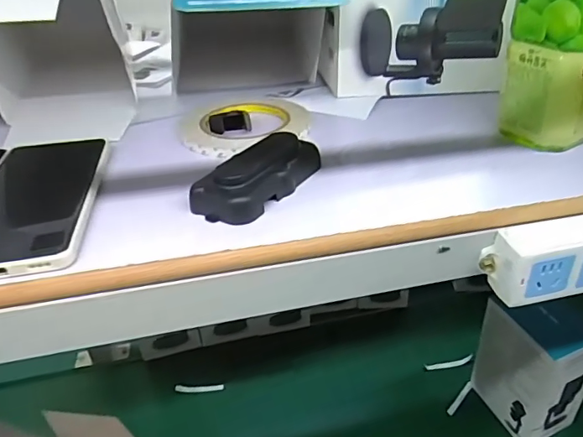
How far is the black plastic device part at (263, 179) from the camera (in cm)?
34.9
